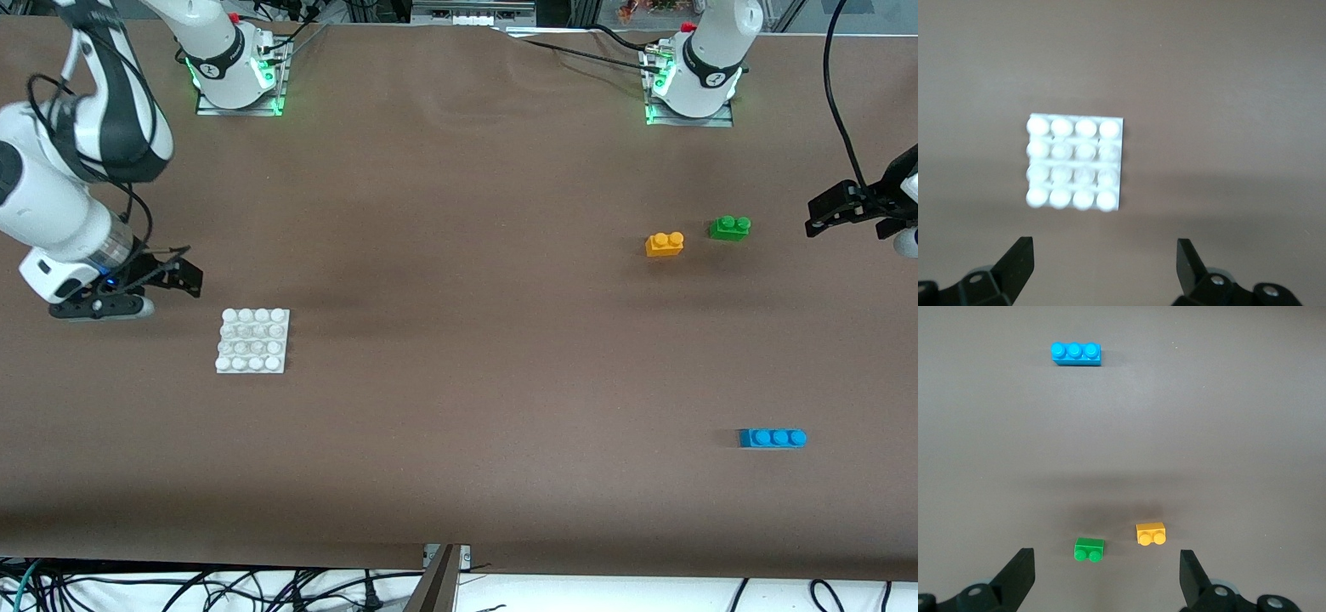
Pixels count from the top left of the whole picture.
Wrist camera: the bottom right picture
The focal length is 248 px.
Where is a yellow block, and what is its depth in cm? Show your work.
Location: (1150, 533)
Opposite edges: (1136, 535), (1165, 533)
Span in the image = sqrt((1165 - 1136)**2 + (535 - 533)**2) = 29 px
Real span ~ 6.4 cm
Distance from the camera = focal length * real span / span in the image = 248 * 6.4 / 29 = 54.7 cm
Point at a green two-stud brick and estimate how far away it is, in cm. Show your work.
Location: (1089, 548)
Opposite edges: (1074, 548), (1103, 551)
Span in the image = sqrt((1103 - 1074)**2 + (551 - 548)**2) = 29 px
Real span ~ 6.4 cm
Distance from the camera = focal length * real span / span in the image = 248 * 6.4 / 29 = 54.7 cm
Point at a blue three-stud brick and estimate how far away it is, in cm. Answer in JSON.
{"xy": [1076, 354], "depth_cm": 47.3}
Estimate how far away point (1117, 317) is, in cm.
50.8
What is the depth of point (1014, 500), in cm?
56.2
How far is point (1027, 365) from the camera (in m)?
0.52
